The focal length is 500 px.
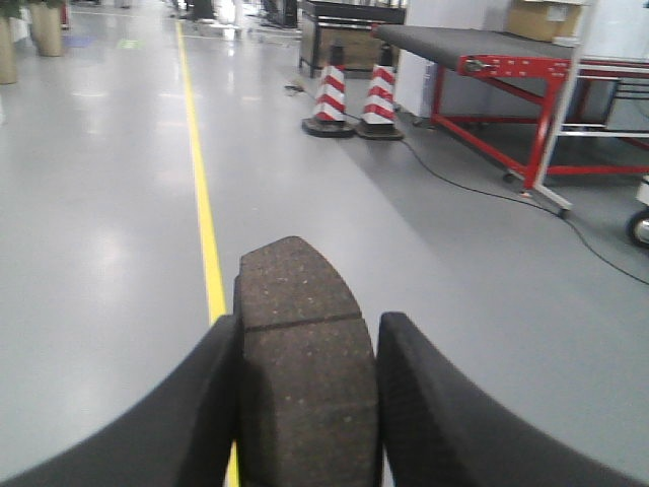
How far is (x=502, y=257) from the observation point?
7.607ft

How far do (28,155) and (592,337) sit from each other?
296.7cm

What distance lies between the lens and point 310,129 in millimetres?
3774

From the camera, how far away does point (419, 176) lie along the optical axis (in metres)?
3.195

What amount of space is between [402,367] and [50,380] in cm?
157.0

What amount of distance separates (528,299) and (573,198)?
1309 millimetres

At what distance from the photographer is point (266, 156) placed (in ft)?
10.659

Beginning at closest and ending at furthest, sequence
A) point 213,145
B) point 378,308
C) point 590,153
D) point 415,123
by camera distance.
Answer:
point 378,308
point 213,145
point 590,153
point 415,123

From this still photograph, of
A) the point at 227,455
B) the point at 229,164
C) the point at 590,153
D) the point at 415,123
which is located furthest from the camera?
the point at 415,123

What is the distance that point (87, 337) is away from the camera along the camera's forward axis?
1582mm

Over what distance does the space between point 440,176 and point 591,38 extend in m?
1.103

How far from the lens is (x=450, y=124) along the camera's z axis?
3881mm

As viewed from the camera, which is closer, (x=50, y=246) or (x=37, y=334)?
(x=37, y=334)

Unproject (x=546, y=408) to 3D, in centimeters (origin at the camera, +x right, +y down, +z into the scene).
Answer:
(69.4, 55.6, 149.3)

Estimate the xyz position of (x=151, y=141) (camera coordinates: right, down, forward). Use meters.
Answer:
(-1.064, -0.528, 3.315)

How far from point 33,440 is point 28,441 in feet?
0.037

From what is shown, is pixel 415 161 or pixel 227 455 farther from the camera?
pixel 415 161

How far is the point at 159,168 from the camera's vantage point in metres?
2.899

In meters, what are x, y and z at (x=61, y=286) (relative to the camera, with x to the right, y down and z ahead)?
(-0.904, 0.236, 1.811)

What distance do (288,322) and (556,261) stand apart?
97.89 inches

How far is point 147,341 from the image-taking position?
1589 mm

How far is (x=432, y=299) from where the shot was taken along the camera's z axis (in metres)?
1.952

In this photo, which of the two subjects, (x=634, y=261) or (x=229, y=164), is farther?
(x=229, y=164)
